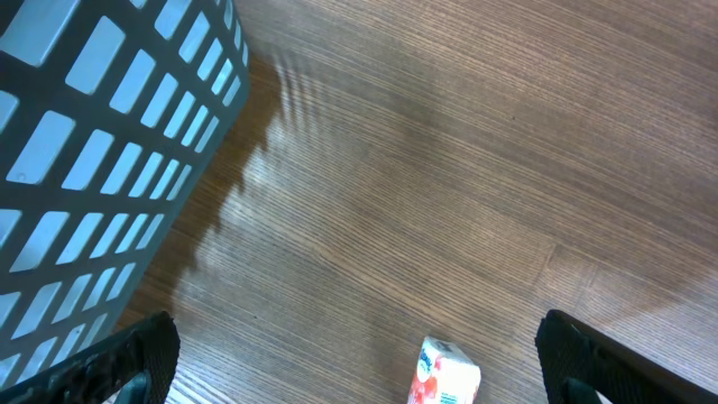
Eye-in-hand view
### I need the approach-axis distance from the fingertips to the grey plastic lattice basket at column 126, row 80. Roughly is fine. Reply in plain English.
8cm.

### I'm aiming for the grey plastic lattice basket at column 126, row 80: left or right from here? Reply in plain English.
Left, no doubt.

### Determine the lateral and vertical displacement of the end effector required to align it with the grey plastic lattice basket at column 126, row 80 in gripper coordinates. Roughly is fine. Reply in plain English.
Move 9cm to the left and 5cm up.

